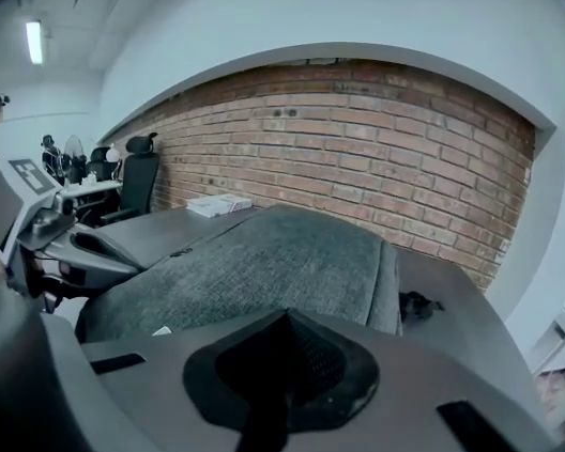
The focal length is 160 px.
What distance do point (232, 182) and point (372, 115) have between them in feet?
2.292

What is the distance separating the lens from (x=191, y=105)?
827mm

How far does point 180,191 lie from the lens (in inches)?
41.22

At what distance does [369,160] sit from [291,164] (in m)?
0.310

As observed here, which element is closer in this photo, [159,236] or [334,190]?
[159,236]

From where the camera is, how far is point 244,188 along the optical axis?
792 millimetres

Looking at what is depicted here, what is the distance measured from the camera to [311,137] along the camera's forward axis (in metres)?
0.592

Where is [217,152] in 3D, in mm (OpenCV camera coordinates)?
(-355, -405, 814)

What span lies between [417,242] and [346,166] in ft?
1.324

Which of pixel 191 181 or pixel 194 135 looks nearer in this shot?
pixel 194 135

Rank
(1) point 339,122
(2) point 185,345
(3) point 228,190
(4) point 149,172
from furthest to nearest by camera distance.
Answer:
(4) point 149,172 → (3) point 228,190 → (1) point 339,122 → (2) point 185,345

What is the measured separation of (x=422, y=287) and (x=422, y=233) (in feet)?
0.854

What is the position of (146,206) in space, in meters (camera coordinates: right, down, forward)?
(-0.974, -0.142, 0.960)

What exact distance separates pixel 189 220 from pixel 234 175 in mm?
372

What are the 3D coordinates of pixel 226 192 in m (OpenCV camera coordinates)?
(-0.308, -0.182, 0.853)

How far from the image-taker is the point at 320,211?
25.83 inches

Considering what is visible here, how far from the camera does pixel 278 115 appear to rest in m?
0.624

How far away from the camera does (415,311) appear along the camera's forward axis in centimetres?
25.6

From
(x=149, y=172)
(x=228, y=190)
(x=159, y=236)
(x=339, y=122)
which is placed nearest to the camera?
(x=159, y=236)

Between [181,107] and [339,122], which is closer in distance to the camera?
[339,122]

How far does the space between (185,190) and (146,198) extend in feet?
1.017

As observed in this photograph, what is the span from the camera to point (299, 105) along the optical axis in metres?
0.576

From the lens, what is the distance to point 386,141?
1.570 feet
